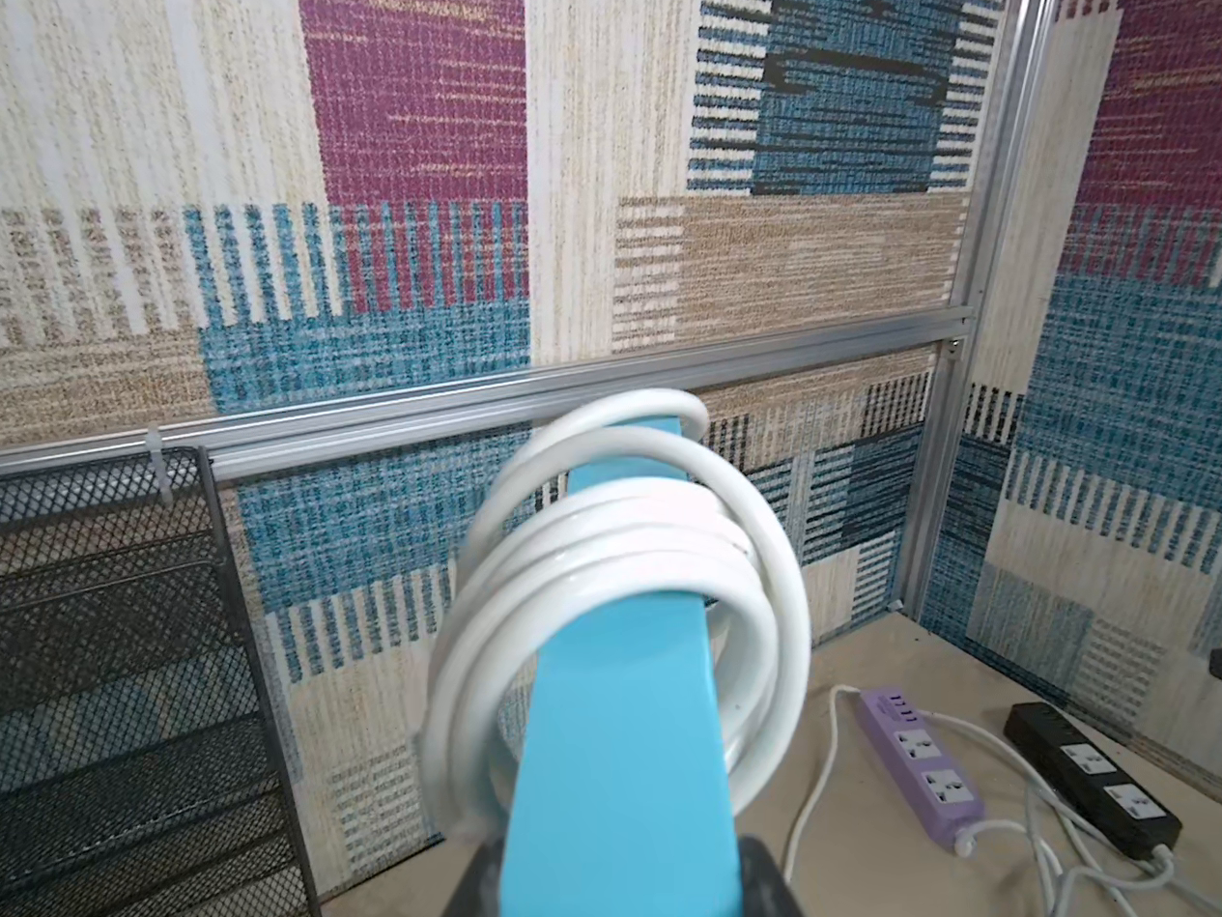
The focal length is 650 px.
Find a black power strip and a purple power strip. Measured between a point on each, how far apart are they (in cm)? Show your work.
Black power strip: at (1100, 790), depth ≈ 59.3 cm
Purple power strip: at (946, 802), depth ≈ 58.2 cm
Offset across the image ≈ 14.7 cm
Depth offset = 59.3 - 58.2 = 1.1 cm
Total distance = √(offset across the image² + depth offset²) = √(14.7² + 1.1²) = 14.7 cm
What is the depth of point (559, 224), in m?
0.458
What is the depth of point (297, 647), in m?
0.446
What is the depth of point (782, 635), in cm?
13.8
